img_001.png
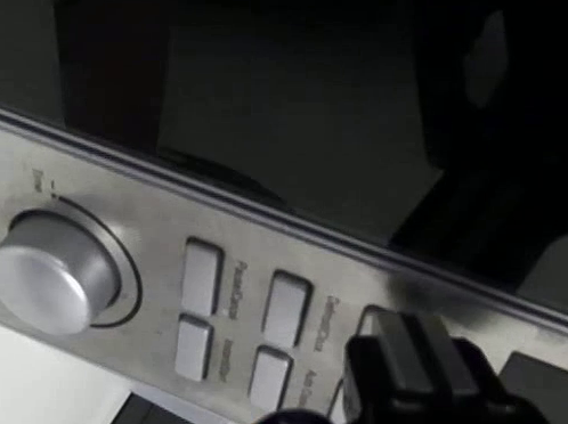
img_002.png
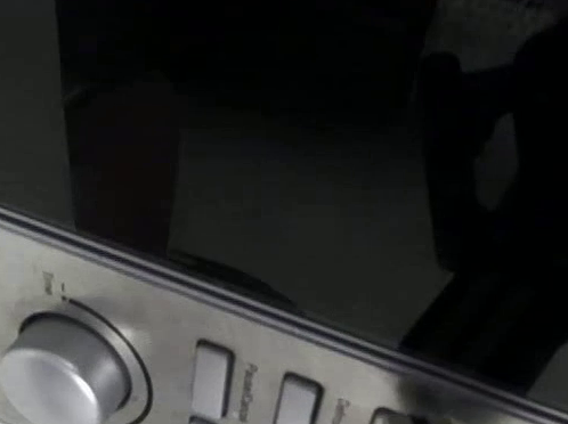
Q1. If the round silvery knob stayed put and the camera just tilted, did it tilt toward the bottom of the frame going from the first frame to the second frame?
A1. no

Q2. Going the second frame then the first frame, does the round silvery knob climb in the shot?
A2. yes

